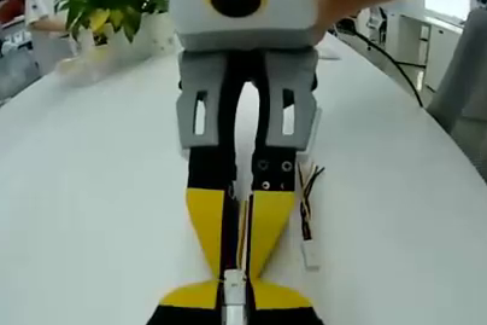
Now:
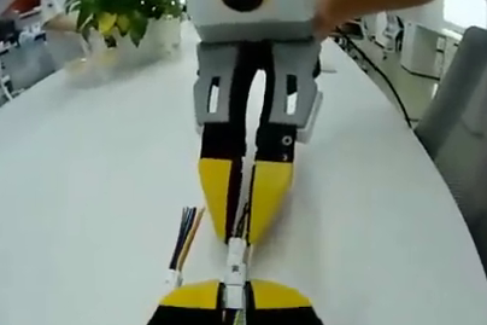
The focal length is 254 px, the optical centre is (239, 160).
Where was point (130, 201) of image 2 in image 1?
[152, 199]
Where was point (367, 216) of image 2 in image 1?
[407, 193]
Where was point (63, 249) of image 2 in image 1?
[77, 262]
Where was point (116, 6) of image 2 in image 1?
[108, 2]
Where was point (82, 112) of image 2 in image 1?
[78, 112]
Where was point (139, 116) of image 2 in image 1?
[143, 111]
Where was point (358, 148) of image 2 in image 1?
[381, 129]
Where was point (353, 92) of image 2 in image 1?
[361, 78]
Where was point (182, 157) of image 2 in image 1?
hidden
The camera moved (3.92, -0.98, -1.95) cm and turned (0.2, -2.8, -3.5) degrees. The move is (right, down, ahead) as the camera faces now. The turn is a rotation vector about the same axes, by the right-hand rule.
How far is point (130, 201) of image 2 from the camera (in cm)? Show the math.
In image 1: (152, 199)
Lens distortion: too large to triangulate
Depth ≈ 22.3 cm
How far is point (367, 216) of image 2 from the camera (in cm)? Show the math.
In image 1: (407, 193)
Lens distortion: too large to triangulate
Depth ≈ 18.6 cm
